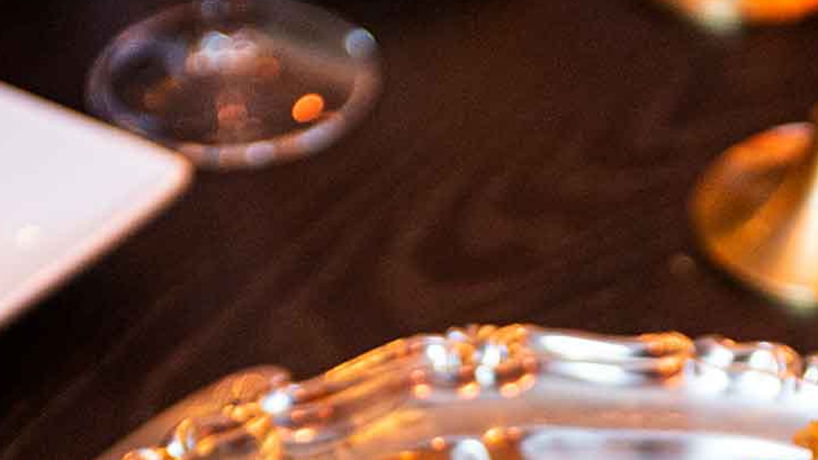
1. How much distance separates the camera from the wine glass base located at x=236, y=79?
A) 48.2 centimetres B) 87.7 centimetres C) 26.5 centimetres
B
